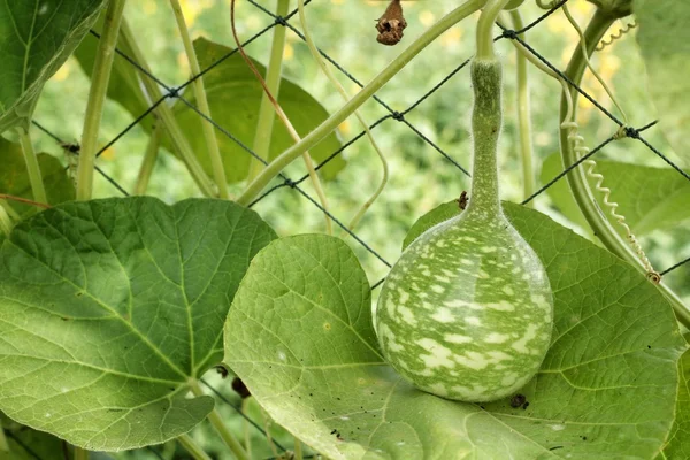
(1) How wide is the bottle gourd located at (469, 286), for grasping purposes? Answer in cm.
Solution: about 10.4 cm
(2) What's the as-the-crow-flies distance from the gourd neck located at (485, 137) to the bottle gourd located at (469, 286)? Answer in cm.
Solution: about 9.6 cm
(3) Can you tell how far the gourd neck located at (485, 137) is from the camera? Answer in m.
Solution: about 0.857 m
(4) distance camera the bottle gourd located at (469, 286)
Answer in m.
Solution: about 0.856 m
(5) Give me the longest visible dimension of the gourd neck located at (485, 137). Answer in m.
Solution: about 0.099 m
